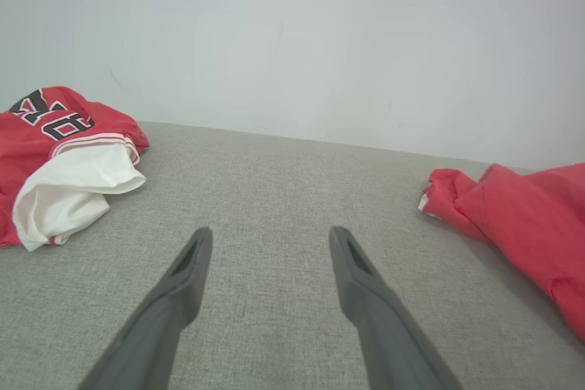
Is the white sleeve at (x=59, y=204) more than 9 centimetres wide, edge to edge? no
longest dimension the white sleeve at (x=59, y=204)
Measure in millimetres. Looks like 113 millimetres.
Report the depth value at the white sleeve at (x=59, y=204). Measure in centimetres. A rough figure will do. Maybe 22 centimetres.
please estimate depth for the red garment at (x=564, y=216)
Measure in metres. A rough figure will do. 0.23 metres from the camera.
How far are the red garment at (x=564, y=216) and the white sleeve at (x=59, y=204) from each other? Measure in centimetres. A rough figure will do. I get 40 centimetres.
